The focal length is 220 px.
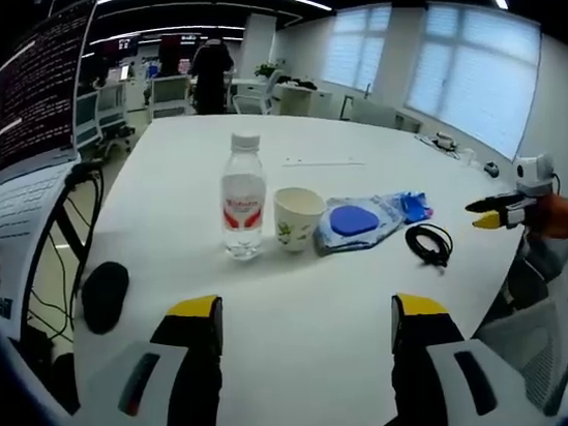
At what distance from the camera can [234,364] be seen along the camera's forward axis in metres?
0.183

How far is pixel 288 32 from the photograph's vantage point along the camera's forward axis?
4898 millimetres

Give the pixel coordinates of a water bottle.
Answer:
(242,205)

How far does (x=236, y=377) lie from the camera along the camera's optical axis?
0.171 m

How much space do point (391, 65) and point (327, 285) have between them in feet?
11.313

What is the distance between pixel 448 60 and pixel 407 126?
112.9 cm

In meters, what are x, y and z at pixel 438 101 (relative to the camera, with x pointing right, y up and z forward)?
(1.866, 1.369, 1.935)

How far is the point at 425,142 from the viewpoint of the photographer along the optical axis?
1301mm

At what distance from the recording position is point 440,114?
1.956 m

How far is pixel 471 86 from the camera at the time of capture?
145.5 centimetres

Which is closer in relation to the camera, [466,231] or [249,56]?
[466,231]

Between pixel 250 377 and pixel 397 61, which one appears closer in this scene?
pixel 250 377

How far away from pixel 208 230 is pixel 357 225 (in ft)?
0.852

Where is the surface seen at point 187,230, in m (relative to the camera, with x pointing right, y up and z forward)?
(-0.157, -0.029, 0.333)

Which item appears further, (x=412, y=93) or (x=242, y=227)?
(x=412, y=93)

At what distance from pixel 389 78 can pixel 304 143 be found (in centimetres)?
287.0

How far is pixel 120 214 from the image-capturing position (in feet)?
1.080

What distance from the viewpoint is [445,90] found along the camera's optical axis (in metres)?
1.790
